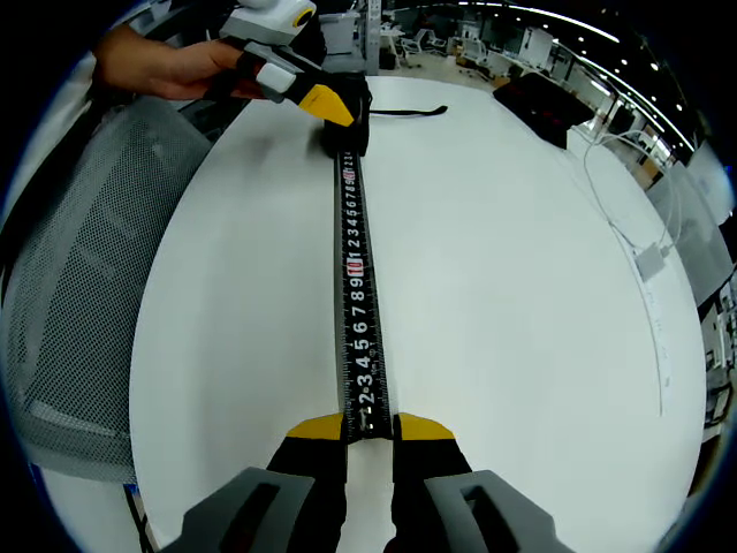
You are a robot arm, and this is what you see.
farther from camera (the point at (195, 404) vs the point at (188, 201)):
The point at (188, 201)
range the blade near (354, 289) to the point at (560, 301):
17.4 centimetres
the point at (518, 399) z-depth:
13.3 centimetres
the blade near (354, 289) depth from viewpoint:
14.4 centimetres
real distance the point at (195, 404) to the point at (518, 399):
22.1 centimetres
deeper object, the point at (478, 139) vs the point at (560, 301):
The point at (478, 139)
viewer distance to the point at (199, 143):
24.1 centimetres
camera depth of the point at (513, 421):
12.7 centimetres
